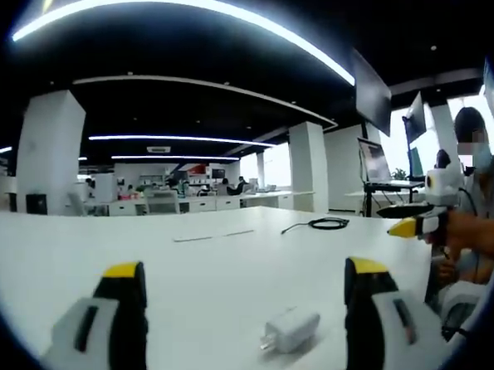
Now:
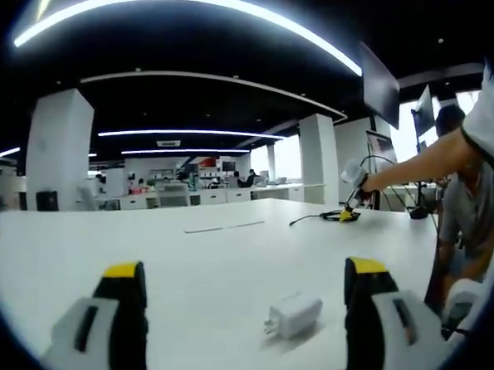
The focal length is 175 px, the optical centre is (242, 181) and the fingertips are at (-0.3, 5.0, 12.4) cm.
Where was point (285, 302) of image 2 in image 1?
[281, 317]
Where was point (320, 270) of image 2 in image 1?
[314, 281]
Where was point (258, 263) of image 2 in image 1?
[250, 274]
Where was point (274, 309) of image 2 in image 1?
[270, 325]
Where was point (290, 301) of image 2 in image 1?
[286, 316]
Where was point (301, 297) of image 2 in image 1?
[298, 312]
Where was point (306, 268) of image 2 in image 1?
[300, 279]
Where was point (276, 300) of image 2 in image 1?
[271, 315]
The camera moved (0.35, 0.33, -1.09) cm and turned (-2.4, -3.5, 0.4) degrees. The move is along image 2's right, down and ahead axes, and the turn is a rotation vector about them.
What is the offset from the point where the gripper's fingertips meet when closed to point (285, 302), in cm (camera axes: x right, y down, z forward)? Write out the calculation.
Match in image 1: (281, 317)
Lens distortion: too large to triangulate
Depth ≈ 14.0 cm
Right of the camera ≈ 4.3 cm
Down from the camera ≈ 12.0 cm
Offset = (right, down, depth) - fingertips = (4.3, 12.0, 14.0) - (-0.3, 5.0, 12.4) = (4.6, 7.0, 1.6) cm
Between the fingers? no
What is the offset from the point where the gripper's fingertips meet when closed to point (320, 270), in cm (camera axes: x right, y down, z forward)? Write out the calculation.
Match in image 1: (314, 281)
Lens distortion: too large to triangulate
Depth ≈ 24.6 cm
Right of the camera ≈ 13.1 cm
Down from the camera ≈ 15.0 cm
Offset = (right, down, depth) - fingertips = (13.1, 15.0, 24.6) - (-0.3, 5.0, 12.4) = (13.4, 10.0, 12.2) cm
Between the fingers? no
